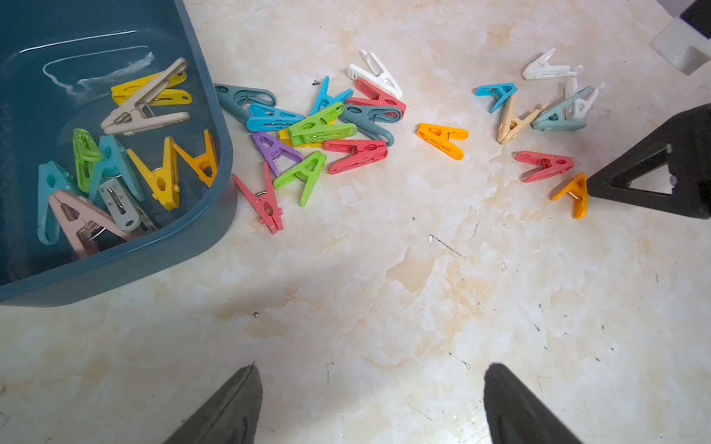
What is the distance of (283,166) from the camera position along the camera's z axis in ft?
0.809

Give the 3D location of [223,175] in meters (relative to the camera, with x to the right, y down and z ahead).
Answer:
(-0.073, -0.025, 0.165)

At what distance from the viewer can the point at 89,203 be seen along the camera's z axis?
19.5 cm

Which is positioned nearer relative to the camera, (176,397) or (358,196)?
(176,397)

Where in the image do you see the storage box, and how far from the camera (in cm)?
(202,242), 19.0 cm

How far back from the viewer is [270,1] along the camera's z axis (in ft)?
1.063

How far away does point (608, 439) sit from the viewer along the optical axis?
0.197 m

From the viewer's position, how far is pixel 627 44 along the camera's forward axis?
38.6 cm

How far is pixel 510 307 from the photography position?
0.739 feet

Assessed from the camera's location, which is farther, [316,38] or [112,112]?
[316,38]

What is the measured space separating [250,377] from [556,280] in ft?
0.826

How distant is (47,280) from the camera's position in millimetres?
136

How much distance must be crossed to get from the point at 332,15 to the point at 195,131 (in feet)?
0.659

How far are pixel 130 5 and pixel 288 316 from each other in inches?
11.22

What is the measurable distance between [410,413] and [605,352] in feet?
0.547

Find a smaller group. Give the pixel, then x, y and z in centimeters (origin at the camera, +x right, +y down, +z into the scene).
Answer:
(561, 124), at (21.6, -9.5, 29.3)

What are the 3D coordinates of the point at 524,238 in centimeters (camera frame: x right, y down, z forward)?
(15.1, 1.4, 25.0)

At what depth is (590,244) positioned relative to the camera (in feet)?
0.841

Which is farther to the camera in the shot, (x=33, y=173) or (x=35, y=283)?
(x=33, y=173)
